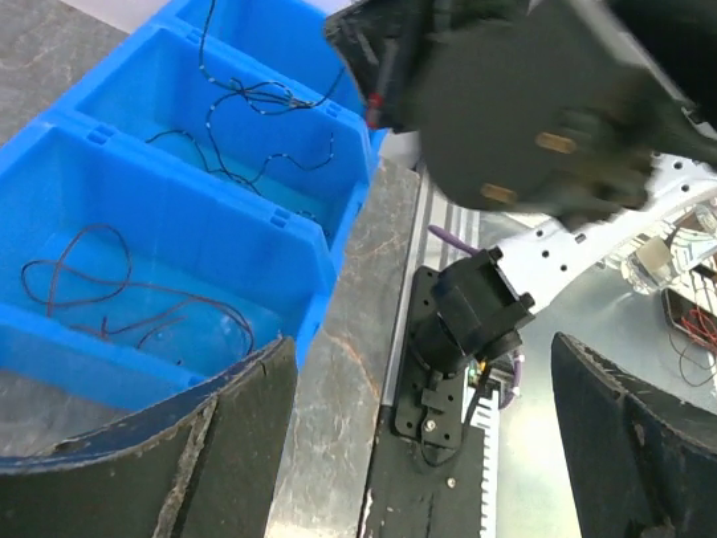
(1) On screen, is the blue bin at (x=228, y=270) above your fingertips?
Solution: Yes.
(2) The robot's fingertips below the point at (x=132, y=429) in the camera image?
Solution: No.
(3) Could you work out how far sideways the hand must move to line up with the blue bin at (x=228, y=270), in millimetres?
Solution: 168 millimetres to the left to line up with the blue bin at (x=228, y=270).
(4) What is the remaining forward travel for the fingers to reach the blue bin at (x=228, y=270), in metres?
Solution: Still 0.212 metres.
